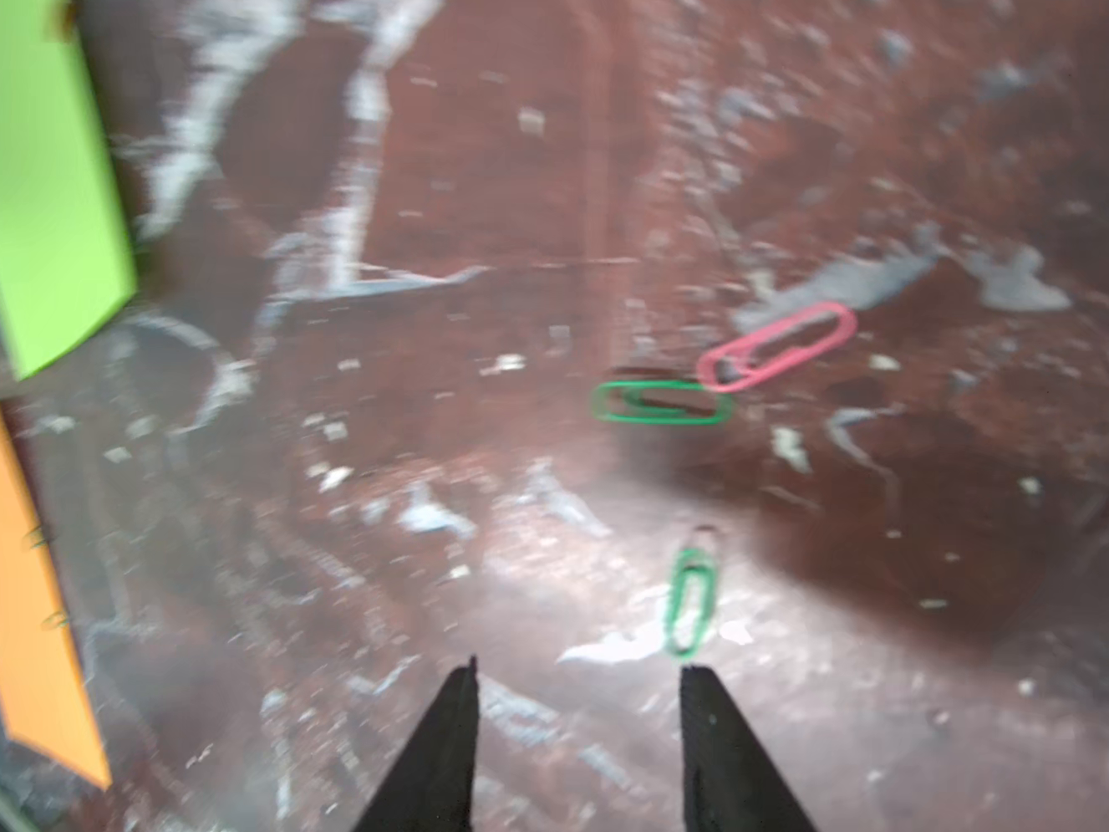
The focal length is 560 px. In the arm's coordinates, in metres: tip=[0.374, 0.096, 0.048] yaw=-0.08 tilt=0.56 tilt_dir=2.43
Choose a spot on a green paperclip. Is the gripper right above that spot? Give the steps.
Green paperclip: at (692, 604)
Spot straight below the gripper: (654, 595)
Gap right in the image ≈ 0.009 m
Gap up in the image ≈ 0.001 m
Image right, in the arm's axes = (cos(yaw), sin(yaw)) = (cos(-0.08), sin(-0.08)) = (0.997, -0.080)
Image up, in the arm's axes = (-sin(yaw), cos(yaw)) = (0.080, 0.997)
Move = gap right × image right + gap up × image up = 0.009 × (0.997, -0.080) + 0.001 × (0.080, 0.997) = (0.009, 0.000) m
New position = tip + move = (0.374, 0.096) + (0.009, 0.000) = (0.383, 0.096) m
Distance to move = √(0.009² + 0.000²) = 0.009 m
Lined up (within 0.02 m)? 0.009 < 0.02, so yes
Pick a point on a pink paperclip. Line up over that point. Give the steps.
Pink paperclip: at (779, 344)
Spot straight below the gripper: (654, 595)
Gap right in the image ≈ 0.025 m
Gap up in the image ≈ 0.054 m
Image right, in the arm's axes = (cos(yaw), sin(yaw)) = (cos(-0.08), sin(-0.08)) = (0.997, -0.080)
Image up, in the arm's axes = (-sin(yaw), cos(yaw)) = (0.080, 0.997)
Move = gap right × image right + gap up × image up = 0.025 × (0.997, -0.080) + 0.054 × (0.080, 0.997) = (0.029, 0.052) m
New position = tip + move = (0.374, 0.096) + (0.029, 0.052) = (0.403, 0.148) m
Distance to move = √(0.029² + 0.052²) = 0.060 m
Lined up already (within 0.02 m)? 0.060 ≥ 0.02, so no
